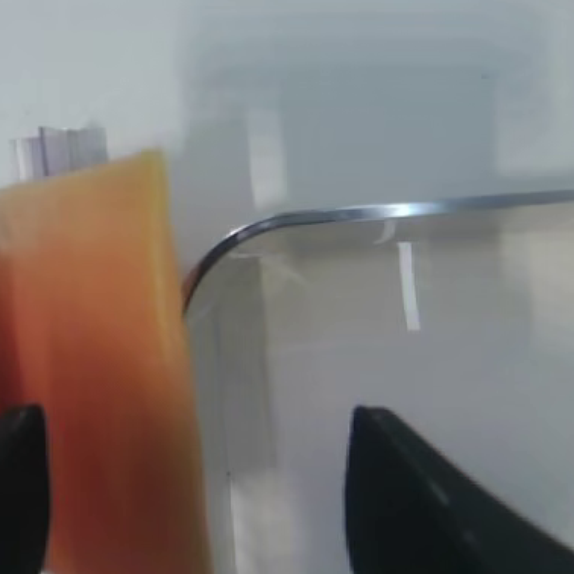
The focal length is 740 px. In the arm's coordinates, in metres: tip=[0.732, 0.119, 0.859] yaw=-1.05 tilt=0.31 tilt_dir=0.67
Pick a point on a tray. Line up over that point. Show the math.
Tray: at (509, 321)
Spot straight below the gripper: (197, 436)
Offset right in the image ≈ 0.075 m
Offset up in the image ≈ 0.009 m
Image right, in the arm's axes = (cos(yaw), sin(yaw)) = (cos(-1.05), sin(-1.05)) = (0.498, -0.867)
Image up, in the arm's axes = (-sin(yaw), cos(yaw)) = (0.867, 0.498)
Move = offset right × image right + offset up × image up = 0.075 × (0.498, -0.867) + 0.009 × (0.867, 0.498) = (0.045, -0.061) m
Goal = tip + move = (0.732, 0.119) + (0.045, -0.061) = (0.777, 0.058) m
Length of the move = √(0.045² + (-0.061)²) = 0.076 m
Lined up to begin with (within 0.02 m)? 0.076 ≥ 0.02, so no
